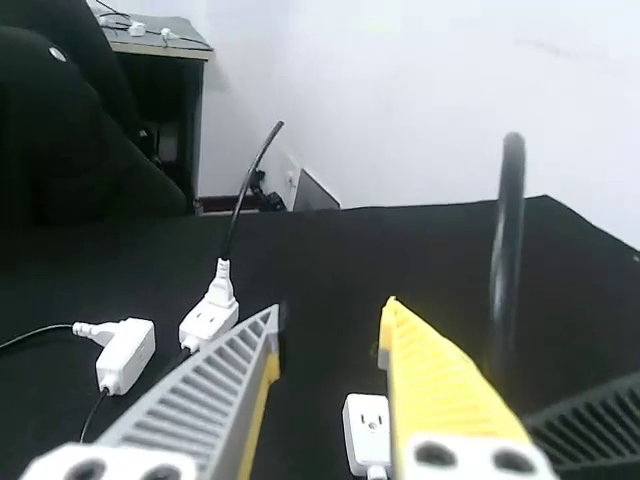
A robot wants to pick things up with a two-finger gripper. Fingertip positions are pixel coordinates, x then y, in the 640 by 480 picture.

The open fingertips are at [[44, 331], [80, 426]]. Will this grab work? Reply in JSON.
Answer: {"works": false, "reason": "misses"}

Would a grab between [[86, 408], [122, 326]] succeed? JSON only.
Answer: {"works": true}

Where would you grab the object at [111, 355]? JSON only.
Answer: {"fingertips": [[83, 366], [171, 348]]}

